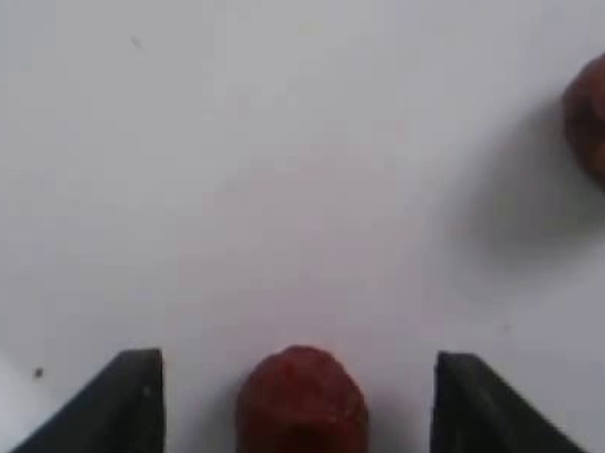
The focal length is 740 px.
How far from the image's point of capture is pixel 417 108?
13.2 cm

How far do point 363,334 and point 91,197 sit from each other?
55 mm

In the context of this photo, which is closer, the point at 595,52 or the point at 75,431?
the point at 75,431

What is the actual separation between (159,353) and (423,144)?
0.189ft

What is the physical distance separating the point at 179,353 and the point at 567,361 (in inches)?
2.73

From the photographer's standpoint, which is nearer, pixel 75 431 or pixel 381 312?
pixel 75 431

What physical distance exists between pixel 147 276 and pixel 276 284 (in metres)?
0.024

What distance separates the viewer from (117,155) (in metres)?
0.135

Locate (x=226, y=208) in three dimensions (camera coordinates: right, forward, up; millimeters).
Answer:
(-14, 135, 3)

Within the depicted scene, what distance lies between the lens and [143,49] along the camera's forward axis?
13.4 centimetres

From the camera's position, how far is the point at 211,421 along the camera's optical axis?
0.138 metres

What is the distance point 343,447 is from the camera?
0.391 feet

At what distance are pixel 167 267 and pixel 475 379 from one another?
59 mm

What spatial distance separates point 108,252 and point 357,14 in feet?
0.204

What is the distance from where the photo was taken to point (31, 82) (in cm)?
13.5

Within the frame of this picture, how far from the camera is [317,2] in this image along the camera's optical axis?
0.131m

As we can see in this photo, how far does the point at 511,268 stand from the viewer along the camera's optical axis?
133 mm

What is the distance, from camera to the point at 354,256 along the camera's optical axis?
0.134 metres

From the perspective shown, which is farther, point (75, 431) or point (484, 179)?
point (484, 179)

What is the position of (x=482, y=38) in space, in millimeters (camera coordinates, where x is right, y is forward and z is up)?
(32, 130, 33)

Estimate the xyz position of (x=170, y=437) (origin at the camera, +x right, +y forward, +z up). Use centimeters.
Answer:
(-2.4, 13.8, -3.9)
